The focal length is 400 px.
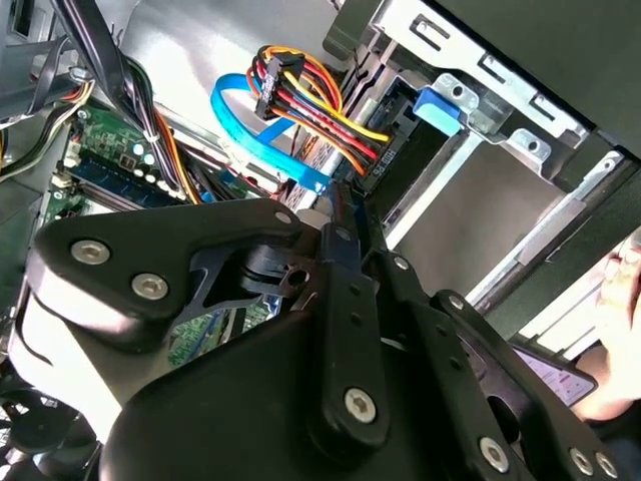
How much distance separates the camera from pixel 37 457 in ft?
0.960

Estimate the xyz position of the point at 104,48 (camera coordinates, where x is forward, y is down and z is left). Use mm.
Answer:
(163, -79, 89)

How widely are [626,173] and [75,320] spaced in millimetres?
167

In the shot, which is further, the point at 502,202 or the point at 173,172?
the point at 173,172

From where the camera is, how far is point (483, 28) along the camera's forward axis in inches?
4.37

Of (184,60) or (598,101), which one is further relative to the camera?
(184,60)

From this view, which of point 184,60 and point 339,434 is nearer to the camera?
point 339,434

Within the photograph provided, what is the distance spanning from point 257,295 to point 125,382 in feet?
0.177

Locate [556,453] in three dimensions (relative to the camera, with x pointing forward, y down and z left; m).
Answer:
(0.081, 0.045, -0.049)

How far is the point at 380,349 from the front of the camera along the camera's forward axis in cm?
8.0

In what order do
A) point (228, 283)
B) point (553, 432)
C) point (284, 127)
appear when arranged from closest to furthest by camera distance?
point (553, 432), point (228, 283), point (284, 127)

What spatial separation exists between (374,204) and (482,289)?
59 millimetres

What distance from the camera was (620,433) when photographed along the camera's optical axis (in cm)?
47.2

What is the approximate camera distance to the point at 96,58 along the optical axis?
16.5cm

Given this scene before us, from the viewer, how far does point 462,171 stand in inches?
10.37

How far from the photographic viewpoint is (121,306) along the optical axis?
0.067m

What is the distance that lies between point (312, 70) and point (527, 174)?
11.6cm

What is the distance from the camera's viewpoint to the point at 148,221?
0.087 metres

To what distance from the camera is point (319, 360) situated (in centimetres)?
7.3

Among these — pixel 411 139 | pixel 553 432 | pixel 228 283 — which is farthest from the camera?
pixel 411 139

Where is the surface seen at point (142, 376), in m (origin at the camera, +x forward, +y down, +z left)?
(0.068, 0.024, 0.031)

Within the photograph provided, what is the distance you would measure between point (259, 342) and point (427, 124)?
10.4 cm

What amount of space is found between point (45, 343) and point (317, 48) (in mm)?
252
